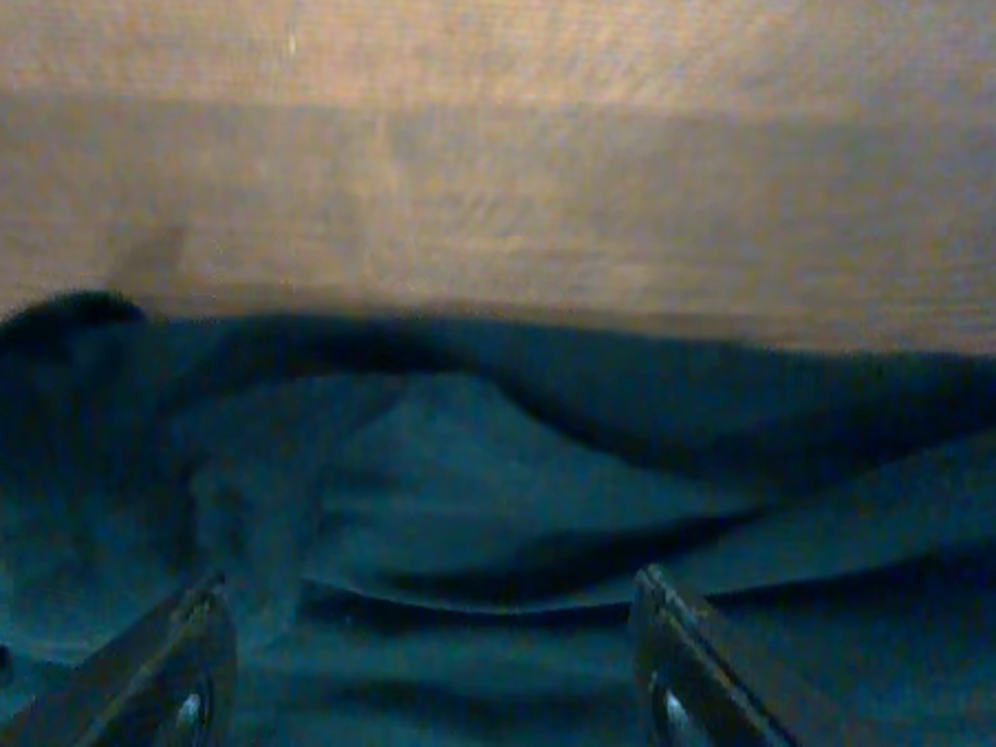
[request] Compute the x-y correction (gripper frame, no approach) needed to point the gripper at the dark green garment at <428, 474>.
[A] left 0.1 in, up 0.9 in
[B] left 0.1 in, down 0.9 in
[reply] [B] left 0.1 in, down 0.9 in
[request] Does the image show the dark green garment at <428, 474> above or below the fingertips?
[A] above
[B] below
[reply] [A] above
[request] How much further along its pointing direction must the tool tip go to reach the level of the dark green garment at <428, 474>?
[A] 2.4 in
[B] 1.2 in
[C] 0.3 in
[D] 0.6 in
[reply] [A] 2.4 in
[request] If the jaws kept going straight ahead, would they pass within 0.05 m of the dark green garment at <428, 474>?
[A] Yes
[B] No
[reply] [A] Yes
